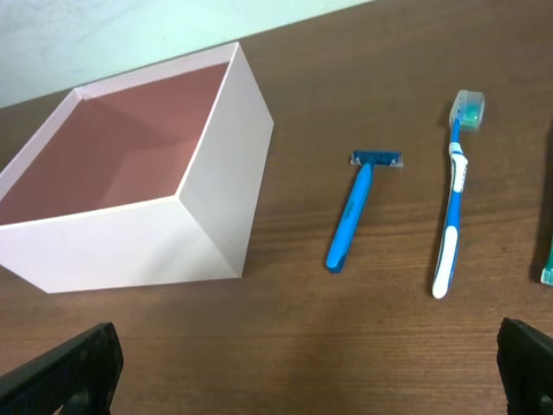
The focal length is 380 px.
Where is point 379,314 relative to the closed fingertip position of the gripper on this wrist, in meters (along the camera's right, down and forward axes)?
(0.058, 0.031, 0.133)

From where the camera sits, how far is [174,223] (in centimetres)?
23.6

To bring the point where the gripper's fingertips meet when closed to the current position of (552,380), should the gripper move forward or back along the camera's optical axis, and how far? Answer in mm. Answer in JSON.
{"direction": "back", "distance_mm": 29}

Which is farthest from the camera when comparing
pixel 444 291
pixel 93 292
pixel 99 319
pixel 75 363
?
pixel 93 292

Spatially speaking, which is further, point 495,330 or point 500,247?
point 500,247

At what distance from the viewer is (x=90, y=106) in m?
0.405

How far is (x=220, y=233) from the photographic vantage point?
260 mm

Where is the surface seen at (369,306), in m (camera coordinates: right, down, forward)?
(0.059, 0.062, 0.233)

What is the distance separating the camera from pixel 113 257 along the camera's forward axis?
0.910ft

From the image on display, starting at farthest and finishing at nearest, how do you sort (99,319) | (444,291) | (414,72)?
1. (414,72)
2. (99,319)
3. (444,291)

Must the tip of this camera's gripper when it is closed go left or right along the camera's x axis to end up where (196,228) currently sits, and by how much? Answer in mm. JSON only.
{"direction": "left", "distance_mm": 56}

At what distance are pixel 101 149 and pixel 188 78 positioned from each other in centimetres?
13.0

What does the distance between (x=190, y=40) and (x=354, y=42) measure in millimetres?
289

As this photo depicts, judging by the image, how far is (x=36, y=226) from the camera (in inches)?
10.11

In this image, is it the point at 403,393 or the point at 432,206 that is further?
the point at 432,206

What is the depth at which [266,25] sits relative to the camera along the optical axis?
58.2cm

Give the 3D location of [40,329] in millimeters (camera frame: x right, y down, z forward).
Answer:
(-196, 102, 324)

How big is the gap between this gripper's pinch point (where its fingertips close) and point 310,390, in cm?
13.8

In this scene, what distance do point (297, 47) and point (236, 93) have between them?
0.782 feet

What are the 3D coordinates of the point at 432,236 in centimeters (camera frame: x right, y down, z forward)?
(10.7, 2.0, 24.8)

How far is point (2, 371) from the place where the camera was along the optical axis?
306 millimetres

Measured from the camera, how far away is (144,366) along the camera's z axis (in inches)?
10.36

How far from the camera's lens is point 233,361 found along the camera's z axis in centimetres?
24.2

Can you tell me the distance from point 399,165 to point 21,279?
372 mm

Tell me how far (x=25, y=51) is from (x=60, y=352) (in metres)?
0.767

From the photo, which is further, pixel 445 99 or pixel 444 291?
pixel 445 99

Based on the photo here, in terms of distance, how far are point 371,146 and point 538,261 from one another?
161mm
